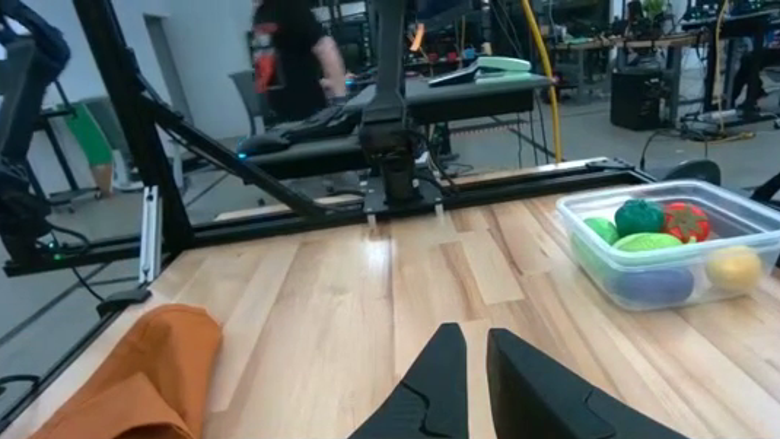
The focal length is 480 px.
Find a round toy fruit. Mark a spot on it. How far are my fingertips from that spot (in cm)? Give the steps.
Where the fingertips would meet: pixel (469, 347), depth ~ 10.9 cm
Round toy fruit: pixel (684, 216), depth ~ 49.7 cm
Ahead = object depth - fingertip depth = 49.7 - 10.9 = 38.8 cm
Right of the fingertips ~ 26.5 cm
Down from the fingertips ~ -7.1 cm
Straight-line distance = sqrt(ahead**2 + right**2 + down**2) = sqrt(38.8**2 + 26.5**2 + (-7.1)**2) = 47.5 cm
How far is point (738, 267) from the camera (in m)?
0.40
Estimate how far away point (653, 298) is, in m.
0.42
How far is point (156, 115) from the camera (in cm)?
67.8
